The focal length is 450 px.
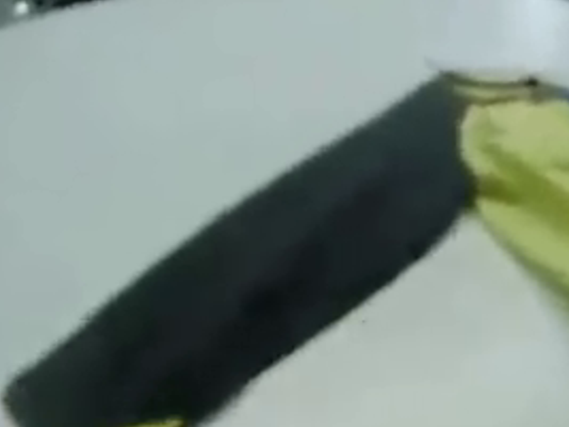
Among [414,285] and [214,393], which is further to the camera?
[414,285]

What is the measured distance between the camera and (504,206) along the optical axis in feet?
0.94

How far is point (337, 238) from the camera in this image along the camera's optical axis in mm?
268

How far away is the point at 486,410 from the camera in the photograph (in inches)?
6.99

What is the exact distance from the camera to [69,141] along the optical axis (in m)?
0.38

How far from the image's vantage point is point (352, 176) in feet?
1.03

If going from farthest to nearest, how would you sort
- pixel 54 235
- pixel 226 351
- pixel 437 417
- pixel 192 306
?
pixel 54 235 → pixel 192 306 → pixel 226 351 → pixel 437 417

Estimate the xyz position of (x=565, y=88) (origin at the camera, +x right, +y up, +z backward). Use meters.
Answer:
(0.345, 0.167, -0.480)

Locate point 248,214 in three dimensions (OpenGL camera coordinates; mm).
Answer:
(-23, 0, -291)

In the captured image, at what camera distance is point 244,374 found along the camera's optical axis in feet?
0.66

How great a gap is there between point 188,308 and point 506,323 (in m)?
0.17

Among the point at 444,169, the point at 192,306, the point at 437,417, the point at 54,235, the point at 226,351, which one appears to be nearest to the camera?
the point at 437,417

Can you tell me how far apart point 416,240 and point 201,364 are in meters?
0.15

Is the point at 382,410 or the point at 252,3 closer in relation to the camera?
the point at 382,410

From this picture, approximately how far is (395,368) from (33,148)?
37.2 cm

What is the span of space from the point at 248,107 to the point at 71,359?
0.907 ft

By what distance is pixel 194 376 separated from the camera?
202mm

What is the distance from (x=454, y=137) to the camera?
354mm

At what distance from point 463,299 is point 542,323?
0.154 feet

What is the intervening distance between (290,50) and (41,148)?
1.027 feet

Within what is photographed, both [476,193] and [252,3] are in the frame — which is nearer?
[476,193]

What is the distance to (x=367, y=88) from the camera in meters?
0.44

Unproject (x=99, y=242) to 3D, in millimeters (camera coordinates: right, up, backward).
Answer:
(-123, -17, -280)
